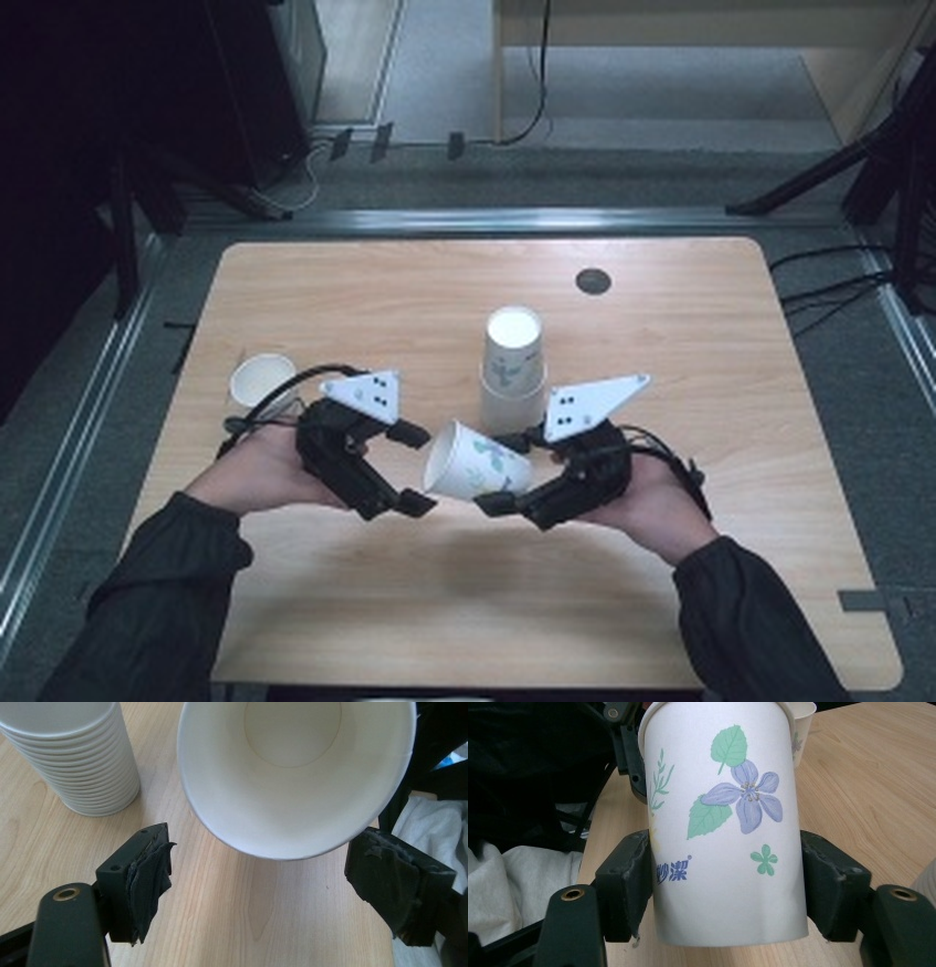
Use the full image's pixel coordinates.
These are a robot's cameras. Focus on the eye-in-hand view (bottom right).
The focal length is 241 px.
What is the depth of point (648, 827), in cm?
32.1
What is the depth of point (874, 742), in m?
0.370
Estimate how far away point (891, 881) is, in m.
0.214
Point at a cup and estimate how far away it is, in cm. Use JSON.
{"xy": [722, 829], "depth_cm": 7.4}
